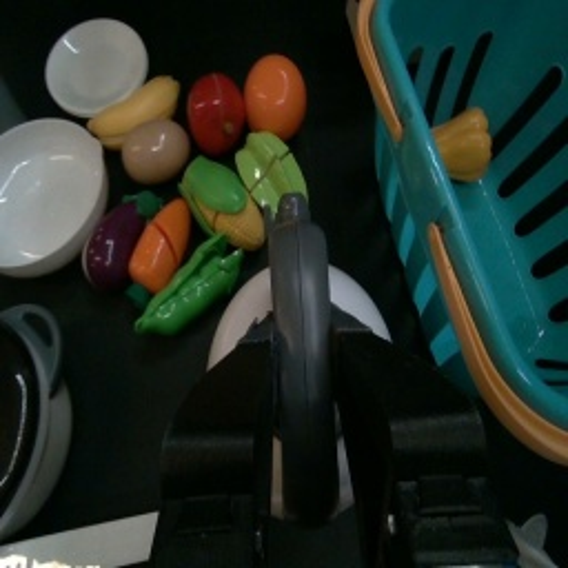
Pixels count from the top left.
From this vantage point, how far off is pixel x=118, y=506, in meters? I'd estimate 0.242 meters.
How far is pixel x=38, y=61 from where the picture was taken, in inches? Looks like 14.2 inches.
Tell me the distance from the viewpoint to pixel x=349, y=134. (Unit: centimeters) Roughly 34.4 centimeters.
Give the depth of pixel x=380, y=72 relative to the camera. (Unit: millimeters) The camera is 216 millimeters from pixel x=380, y=72.
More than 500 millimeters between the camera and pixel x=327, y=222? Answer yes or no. no
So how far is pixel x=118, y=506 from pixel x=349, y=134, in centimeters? Close to 30.9 centimeters.
